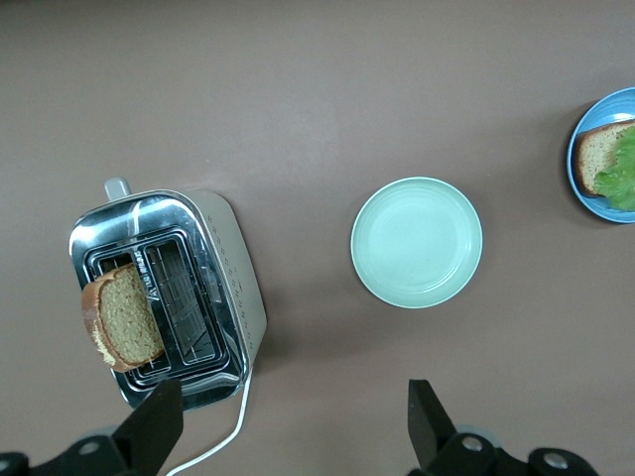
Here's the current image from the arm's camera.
Is the spot at pixel (335, 351) less than 1000mm away from where the picture was taken? (Y/N)
=> Y
Less than 1000mm between the lens and the spot at pixel (442, 64)? (Y/N)
=> Y
How far does the camera sit from the spot at pixel (361, 150)?
=> The spot at pixel (361, 150) sits about 576mm away.
Has the spot at pixel (613, 297) got more than 1000mm of space between it and the camera? (Y/N)
=> N
Check whether the distance from the camera to the spot at pixel (511, 80) is below 300mm. (Y/N)
=> N
depth check: the spot at pixel (121, 274) vs the spot at pixel (32, 326), which is farther
=> Probably the spot at pixel (32, 326).
how far is it the spot at pixel (32, 326) to the spot at pixel (335, 351)
=> Around 482mm.
In the actual world, the spot at pixel (442, 64) is how far from the spot at pixel (511, 80)?
=> Around 107mm.
